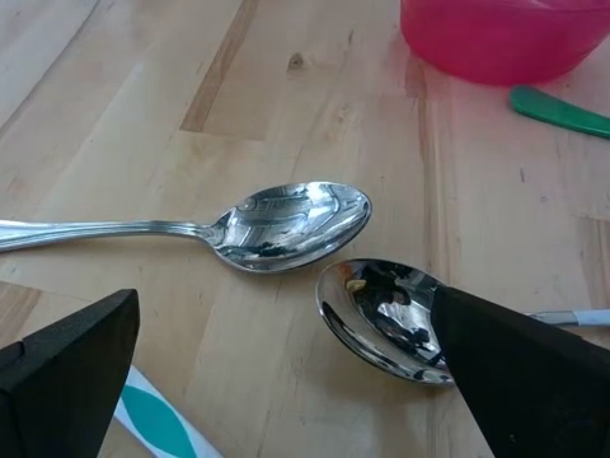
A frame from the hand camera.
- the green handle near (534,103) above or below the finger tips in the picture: above
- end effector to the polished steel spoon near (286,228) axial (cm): 5
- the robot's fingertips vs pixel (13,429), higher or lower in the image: higher
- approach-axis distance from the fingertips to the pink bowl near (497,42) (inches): 5
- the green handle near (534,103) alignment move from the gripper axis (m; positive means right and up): 0.13, 0.05
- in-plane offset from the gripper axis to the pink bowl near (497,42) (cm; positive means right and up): 11, 7
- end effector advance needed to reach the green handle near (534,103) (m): 0.12
